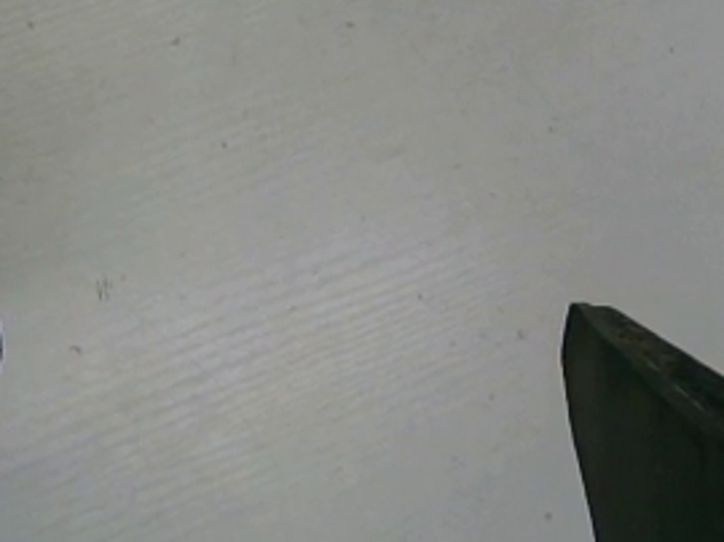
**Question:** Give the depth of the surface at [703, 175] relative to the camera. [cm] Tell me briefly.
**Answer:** Around 39.6 centimetres.

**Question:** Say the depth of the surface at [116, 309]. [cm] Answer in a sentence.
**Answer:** The depth is 31.5 centimetres.

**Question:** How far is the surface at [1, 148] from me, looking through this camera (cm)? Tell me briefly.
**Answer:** Approximately 29.9 centimetres.

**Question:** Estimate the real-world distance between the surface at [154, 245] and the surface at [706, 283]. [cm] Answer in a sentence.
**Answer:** They're about 20.8 centimetres apart.

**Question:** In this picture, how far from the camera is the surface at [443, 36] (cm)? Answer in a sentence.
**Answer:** The surface at [443, 36] sits about 35.1 centimetres away.

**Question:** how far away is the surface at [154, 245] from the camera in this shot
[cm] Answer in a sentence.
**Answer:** I'd estimate 31.8 centimetres.

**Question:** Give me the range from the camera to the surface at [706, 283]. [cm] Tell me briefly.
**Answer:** Somewhere near 39.9 centimetres.

